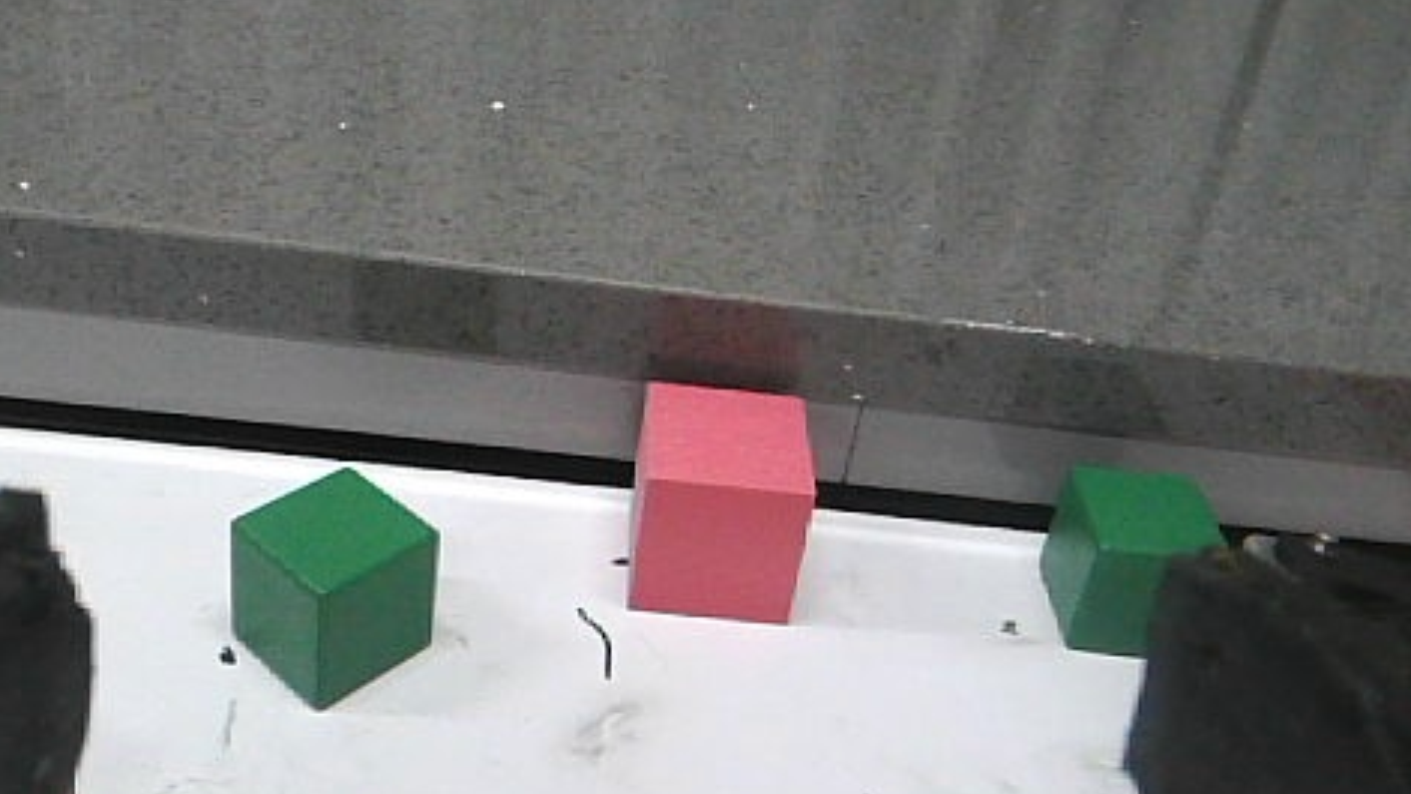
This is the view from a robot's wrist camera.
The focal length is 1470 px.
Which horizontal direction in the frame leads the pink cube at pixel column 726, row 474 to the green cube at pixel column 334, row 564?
Left
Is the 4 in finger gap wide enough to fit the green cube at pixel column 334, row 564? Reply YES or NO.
YES
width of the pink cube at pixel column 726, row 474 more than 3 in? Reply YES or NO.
NO
